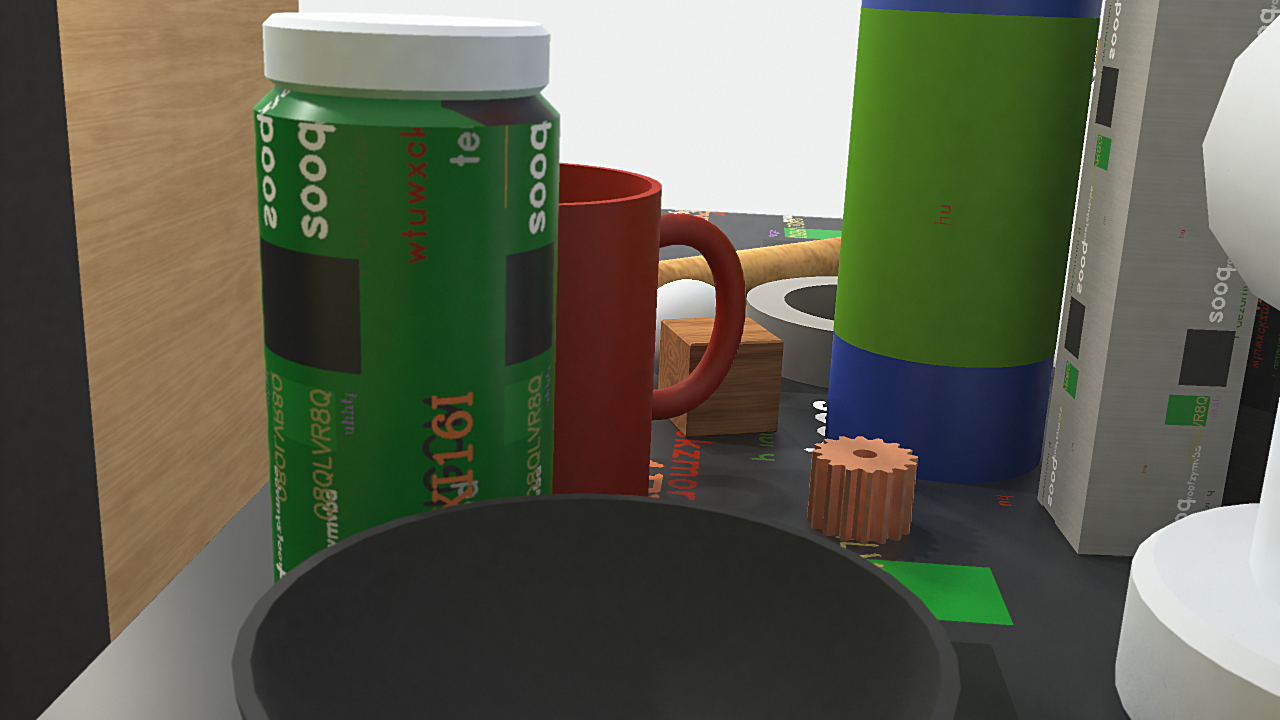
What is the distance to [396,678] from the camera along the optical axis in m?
0.261

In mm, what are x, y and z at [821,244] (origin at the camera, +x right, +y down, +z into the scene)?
(97, -62, 688)

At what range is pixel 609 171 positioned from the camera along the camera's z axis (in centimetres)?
40.8

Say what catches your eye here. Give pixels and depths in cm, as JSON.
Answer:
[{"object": "jar", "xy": [404, 268], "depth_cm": 26.9}, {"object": "block", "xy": [742, 386], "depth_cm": 45.9}]

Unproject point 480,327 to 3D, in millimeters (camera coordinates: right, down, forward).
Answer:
(-34, -7, 278)

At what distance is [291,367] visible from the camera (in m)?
0.283

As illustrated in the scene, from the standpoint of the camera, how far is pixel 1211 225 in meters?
0.302

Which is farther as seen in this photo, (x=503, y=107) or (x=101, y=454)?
(x=101, y=454)

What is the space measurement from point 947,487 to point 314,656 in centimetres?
24.2

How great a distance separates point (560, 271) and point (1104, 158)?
15.8cm

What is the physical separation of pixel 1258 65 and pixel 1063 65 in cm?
11.8

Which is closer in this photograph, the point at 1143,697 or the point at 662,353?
the point at 1143,697

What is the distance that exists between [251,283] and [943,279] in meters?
1.690

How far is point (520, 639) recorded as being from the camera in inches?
10.99

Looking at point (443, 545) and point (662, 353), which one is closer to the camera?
point (443, 545)

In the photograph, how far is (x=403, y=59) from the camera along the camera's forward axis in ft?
0.852

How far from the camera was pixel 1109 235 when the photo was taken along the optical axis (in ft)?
1.179

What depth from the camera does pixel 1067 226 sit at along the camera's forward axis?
0.420 meters
